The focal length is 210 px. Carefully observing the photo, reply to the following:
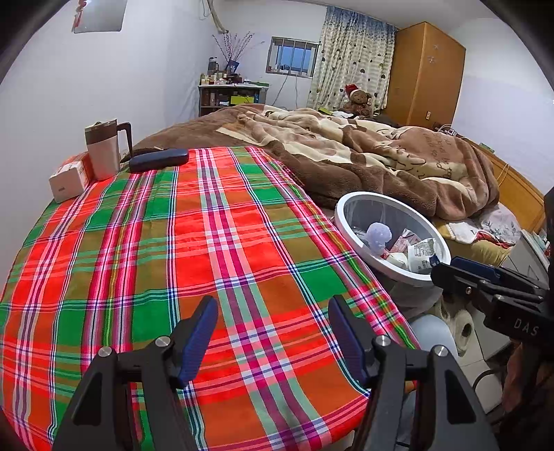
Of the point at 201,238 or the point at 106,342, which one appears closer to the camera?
the point at 106,342

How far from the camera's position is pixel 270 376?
0.499 ft

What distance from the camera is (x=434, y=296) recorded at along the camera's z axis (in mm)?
267

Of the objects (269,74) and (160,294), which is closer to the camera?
(160,294)

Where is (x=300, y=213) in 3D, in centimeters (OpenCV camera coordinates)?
(4.0, -4.7, 33.3)

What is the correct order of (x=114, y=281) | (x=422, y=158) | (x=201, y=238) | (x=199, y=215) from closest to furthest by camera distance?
(x=114, y=281) → (x=201, y=238) → (x=199, y=215) → (x=422, y=158)

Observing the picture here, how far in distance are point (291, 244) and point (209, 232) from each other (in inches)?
4.35

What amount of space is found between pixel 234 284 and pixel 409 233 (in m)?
0.352

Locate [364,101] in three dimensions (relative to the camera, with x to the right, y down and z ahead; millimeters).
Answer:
(1090, -1713, 1984)

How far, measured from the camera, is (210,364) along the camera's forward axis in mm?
153

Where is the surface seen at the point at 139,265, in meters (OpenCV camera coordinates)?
(-0.161, 0.026, 0.216)

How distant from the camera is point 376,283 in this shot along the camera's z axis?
24.1cm

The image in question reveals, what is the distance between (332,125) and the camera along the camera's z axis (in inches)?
41.67

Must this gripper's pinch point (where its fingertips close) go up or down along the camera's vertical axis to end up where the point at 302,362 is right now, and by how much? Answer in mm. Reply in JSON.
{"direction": "down", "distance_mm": 70}

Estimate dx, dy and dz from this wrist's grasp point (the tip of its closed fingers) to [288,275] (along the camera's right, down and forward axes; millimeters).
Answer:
(16, 2, 107)

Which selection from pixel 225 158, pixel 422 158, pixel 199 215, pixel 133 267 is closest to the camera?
pixel 133 267

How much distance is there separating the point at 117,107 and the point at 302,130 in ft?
3.853

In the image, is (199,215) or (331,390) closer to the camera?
(331,390)

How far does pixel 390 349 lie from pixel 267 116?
1.528 m

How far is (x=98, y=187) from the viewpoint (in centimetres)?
33.3

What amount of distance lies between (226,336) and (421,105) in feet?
7.749

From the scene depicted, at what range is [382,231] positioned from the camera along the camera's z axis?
0.271 metres

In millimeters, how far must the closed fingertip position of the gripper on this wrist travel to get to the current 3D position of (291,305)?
85

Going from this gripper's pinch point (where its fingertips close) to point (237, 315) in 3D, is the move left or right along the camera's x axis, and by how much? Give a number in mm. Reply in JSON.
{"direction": "left", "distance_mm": 35}

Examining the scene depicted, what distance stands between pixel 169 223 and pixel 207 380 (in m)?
0.217

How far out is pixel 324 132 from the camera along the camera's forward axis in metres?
1.021

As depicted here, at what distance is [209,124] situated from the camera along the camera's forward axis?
2.388 ft
